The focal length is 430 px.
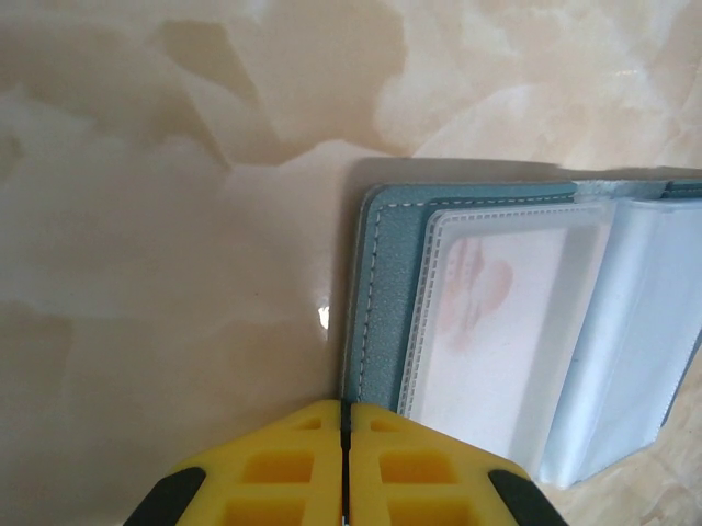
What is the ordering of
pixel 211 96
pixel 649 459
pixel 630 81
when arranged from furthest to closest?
pixel 649 459 → pixel 630 81 → pixel 211 96

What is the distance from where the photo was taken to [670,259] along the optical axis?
0.134 meters

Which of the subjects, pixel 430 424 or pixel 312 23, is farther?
pixel 430 424

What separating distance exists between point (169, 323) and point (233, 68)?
4.2cm

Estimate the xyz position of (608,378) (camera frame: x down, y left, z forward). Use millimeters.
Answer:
(36, -85, 137)

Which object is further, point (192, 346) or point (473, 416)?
point (473, 416)

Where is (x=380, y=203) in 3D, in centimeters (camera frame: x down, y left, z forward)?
(-1.2, -0.7, 8.0)

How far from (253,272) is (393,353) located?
36 millimetres

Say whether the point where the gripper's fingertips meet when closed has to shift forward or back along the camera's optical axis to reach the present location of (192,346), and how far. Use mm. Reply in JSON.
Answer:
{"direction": "back", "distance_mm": 18}

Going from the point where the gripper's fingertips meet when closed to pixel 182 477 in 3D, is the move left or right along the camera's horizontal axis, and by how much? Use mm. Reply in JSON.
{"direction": "left", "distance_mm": 24}

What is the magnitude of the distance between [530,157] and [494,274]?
0.092 feet

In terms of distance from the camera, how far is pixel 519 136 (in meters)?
0.095

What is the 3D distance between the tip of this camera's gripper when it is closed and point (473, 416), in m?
0.040

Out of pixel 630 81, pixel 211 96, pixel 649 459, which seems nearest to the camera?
pixel 211 96

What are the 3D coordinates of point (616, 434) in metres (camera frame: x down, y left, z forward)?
(0.062, -0.101, 0.157)

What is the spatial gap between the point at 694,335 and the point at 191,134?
0.617ft

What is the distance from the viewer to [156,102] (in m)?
0.060

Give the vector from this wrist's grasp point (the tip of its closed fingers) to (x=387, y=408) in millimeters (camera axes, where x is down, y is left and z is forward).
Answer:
(-2, -9, 4)

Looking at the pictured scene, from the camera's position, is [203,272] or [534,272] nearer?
[203,272]

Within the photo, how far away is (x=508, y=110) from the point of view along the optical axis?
9.1 cm

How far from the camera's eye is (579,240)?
11.2 cm

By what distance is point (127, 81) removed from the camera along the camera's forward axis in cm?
5.8

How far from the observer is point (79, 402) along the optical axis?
7.0 centimetres

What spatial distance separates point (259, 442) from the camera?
0.071 metres

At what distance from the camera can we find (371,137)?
3.07 inches

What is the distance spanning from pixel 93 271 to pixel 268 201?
2.9cm

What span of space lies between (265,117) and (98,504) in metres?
0.075
